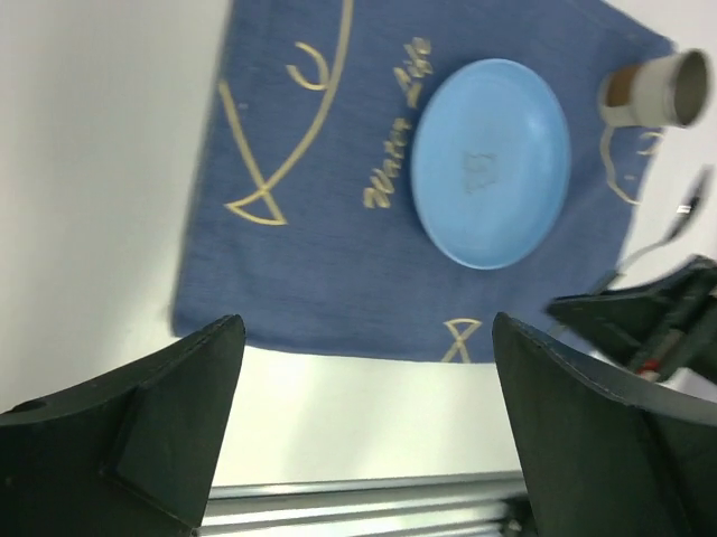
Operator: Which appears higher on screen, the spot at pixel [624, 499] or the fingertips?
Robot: the fingertips
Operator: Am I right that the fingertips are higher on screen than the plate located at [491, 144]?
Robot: no
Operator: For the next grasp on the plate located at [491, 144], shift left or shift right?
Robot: right
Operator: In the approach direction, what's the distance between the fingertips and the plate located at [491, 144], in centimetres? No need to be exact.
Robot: 30
